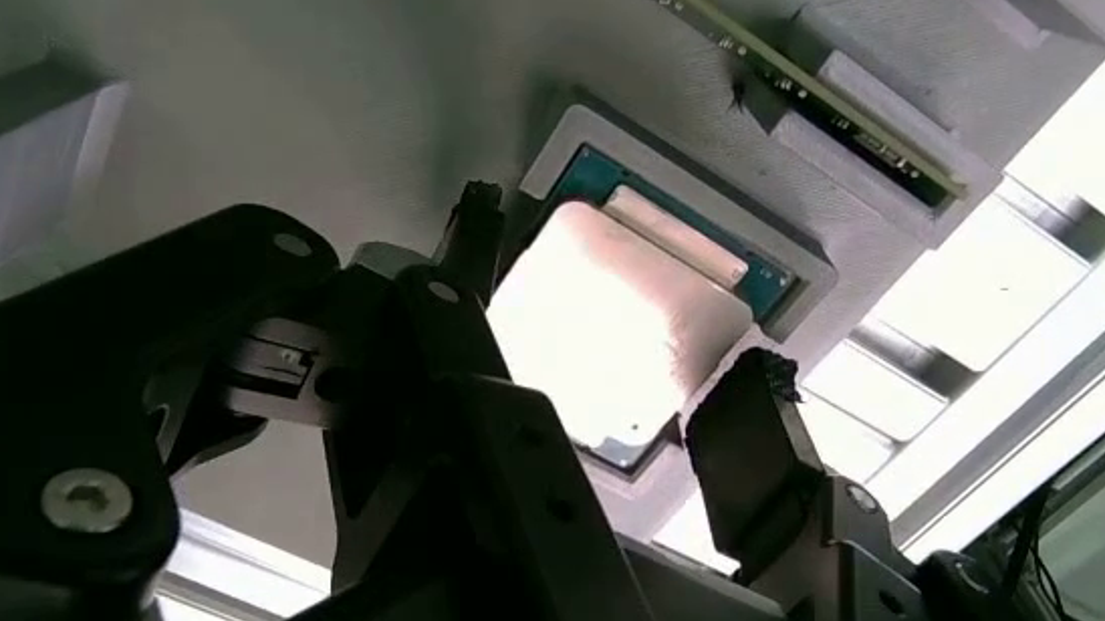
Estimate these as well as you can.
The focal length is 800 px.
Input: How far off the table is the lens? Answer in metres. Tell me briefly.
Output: The lens's height over the table is 0.146 meters.
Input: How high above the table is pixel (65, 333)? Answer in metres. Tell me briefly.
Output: Measured up from the table, pixel (65, 333) is at 0.080 meters.
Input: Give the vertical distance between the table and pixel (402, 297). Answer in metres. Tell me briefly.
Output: Relative to the table, the height of pixel (402, 297) is 0.051 meters.
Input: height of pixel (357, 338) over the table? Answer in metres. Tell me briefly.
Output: Relative to the table, the height of pixel (357, 338) is 0.058 meters.
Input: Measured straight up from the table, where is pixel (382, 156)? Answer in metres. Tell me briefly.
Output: Relative to the table, the height of pixel (382, 156) is 0.000 meters.
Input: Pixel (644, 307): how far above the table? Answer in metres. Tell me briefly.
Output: Relative to the table, the height of pixel (644, 307) is 0.018 meters.
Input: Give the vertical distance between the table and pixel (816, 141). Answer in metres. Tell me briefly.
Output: Relative to the table, the height of pixel (816, 141) is 0.027 meters.
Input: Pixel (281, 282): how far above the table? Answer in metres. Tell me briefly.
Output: Measured up from the table, pixel (281, 282) is at 0.059 meters.
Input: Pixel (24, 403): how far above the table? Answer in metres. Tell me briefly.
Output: Measured up from the table, pixel (24, 403) is at 0.090 meters.
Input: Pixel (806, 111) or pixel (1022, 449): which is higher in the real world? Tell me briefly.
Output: The one that's higher is pixel (806, 111).
